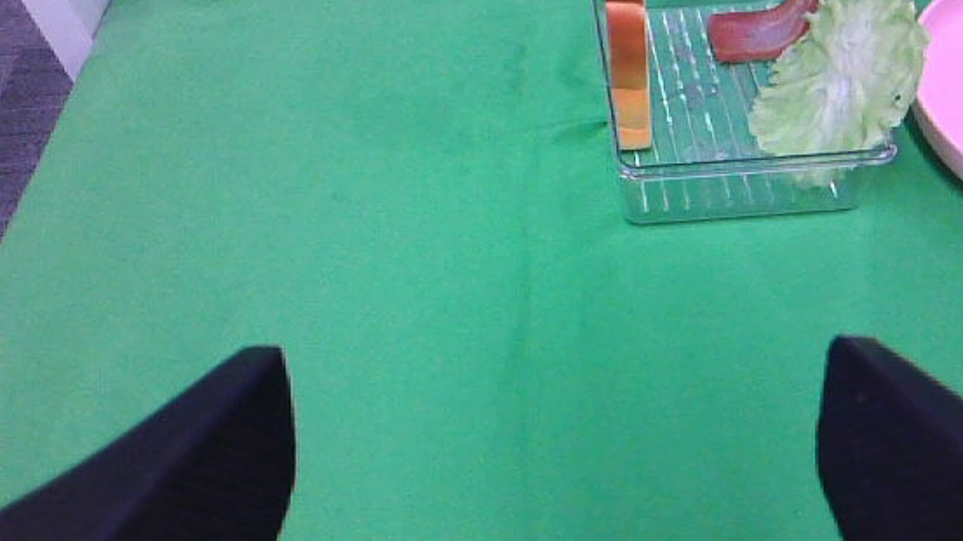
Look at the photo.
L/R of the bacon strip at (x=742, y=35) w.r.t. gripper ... right
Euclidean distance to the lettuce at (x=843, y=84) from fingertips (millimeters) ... 375
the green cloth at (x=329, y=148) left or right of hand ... left
